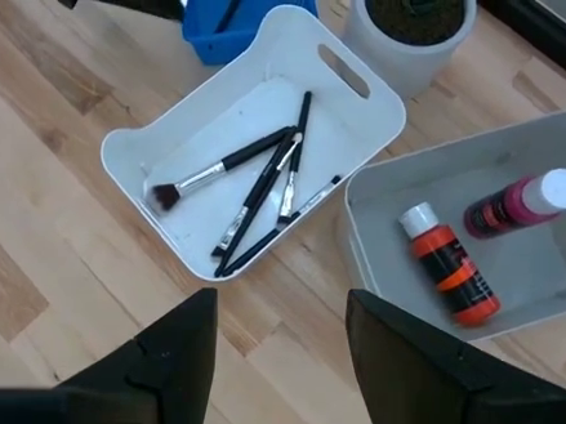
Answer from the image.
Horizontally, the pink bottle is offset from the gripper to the right.
